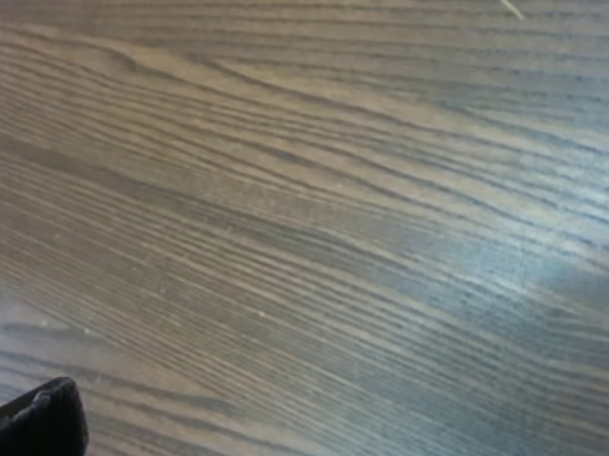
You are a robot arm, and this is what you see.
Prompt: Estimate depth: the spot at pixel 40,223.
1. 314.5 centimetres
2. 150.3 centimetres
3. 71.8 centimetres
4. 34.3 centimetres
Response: 4

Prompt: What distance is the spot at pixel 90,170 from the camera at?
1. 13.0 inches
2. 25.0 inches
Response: 1

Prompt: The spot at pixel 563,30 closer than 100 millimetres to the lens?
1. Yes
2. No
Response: 2

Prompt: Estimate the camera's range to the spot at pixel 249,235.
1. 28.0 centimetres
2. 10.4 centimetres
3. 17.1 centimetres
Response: 1

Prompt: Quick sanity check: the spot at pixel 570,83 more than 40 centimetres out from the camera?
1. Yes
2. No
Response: 2

